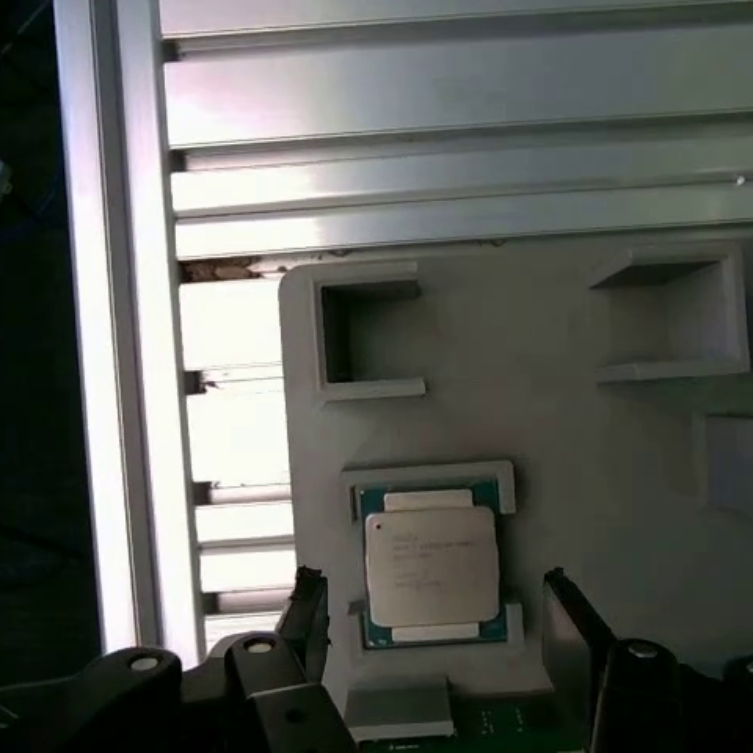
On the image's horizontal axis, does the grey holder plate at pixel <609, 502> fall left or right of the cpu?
Right.
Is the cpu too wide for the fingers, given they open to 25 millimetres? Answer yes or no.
Yes.
